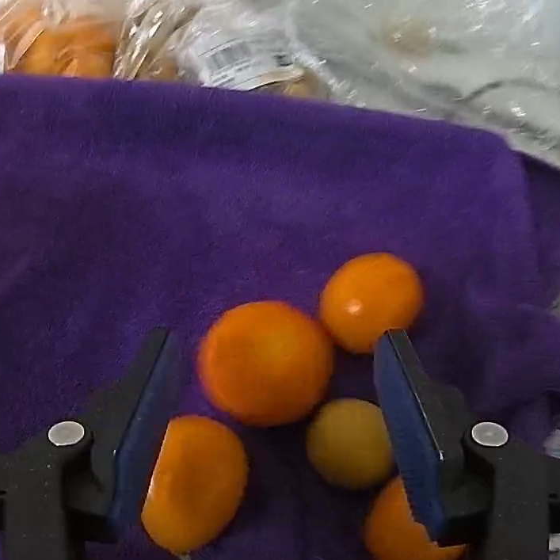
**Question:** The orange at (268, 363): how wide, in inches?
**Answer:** Around 1.6 inches across.

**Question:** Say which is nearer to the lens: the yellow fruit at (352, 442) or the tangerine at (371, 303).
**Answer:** It looks like the yellow fruit is nearer.

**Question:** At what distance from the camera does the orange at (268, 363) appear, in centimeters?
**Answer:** Depth: 13.7 centimeters.

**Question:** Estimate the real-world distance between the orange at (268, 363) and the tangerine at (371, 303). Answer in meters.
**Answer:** My estimate is 0.038 meters.

